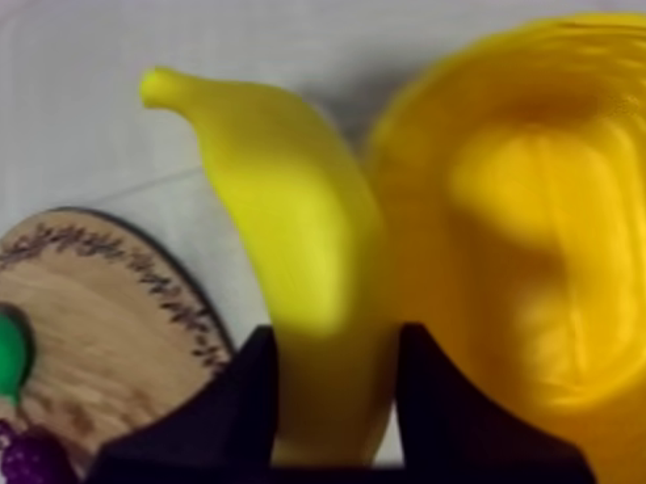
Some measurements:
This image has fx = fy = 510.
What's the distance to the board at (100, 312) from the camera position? 13.8 inches.
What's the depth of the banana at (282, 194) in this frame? Looks like 4.8 inches.
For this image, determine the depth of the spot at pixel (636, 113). 9.5 inches, roughly.
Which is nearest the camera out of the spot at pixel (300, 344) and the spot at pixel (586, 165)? That's the spot at pixel (300, 344).
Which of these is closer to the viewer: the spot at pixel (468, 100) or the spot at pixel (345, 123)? The spot at pixel (468, 100) is closer to the camera.
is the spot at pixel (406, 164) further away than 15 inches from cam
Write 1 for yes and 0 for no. 0
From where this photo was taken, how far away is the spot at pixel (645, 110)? It's 9.2 inches away.
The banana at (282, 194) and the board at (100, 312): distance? Looks like 11.2 inches.
